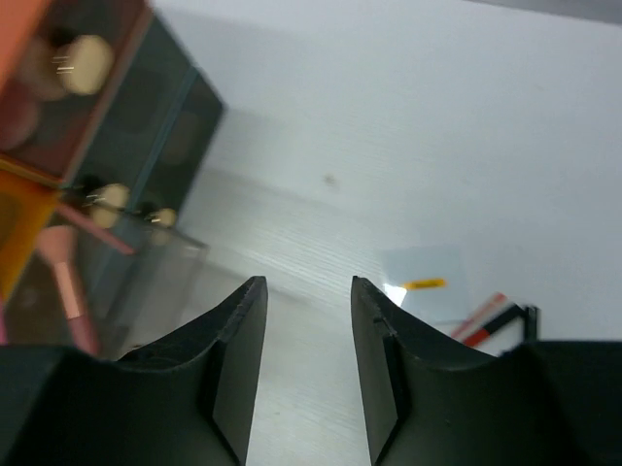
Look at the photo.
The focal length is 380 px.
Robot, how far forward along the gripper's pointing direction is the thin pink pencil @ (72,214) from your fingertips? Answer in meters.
0.11 meters.
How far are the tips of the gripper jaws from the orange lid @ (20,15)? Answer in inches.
approx 9 inches
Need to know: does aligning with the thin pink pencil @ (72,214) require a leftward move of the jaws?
yep
